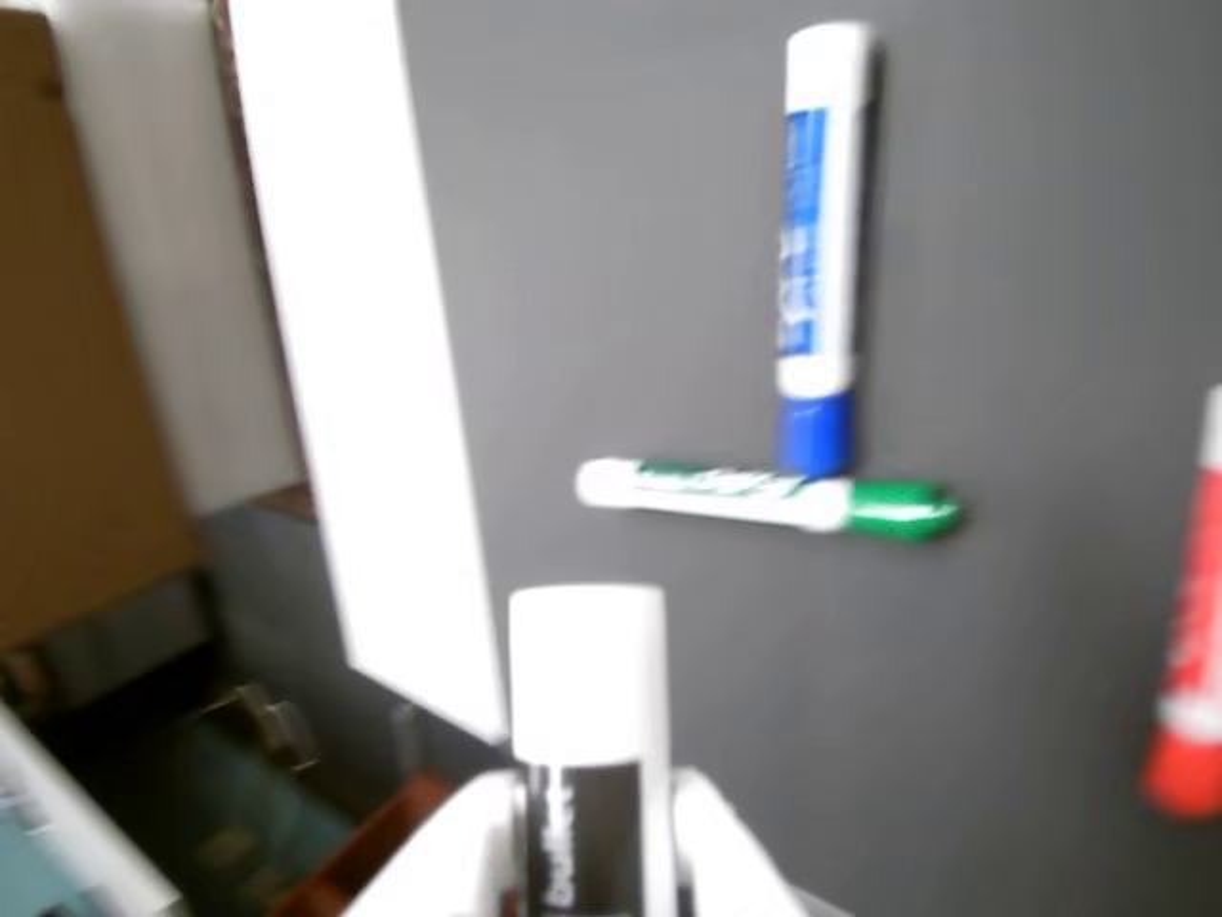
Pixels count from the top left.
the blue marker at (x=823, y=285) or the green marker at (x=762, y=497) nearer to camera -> blue marker
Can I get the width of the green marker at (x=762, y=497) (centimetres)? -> 1.9
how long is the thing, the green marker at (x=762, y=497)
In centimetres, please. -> 15.2
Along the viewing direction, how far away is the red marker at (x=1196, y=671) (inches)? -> 6.1
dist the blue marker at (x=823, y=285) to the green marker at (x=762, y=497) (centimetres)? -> 7.2
